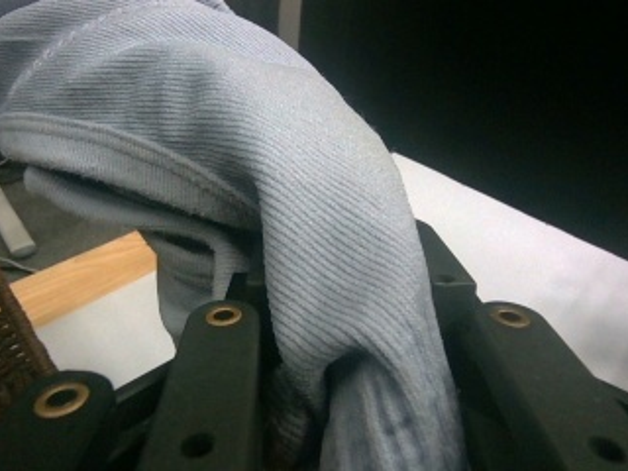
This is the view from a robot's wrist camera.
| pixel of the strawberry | No strawberry in this image |
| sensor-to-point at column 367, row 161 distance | 7.9 centimetres |
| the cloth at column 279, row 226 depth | 7.0 centimetres |
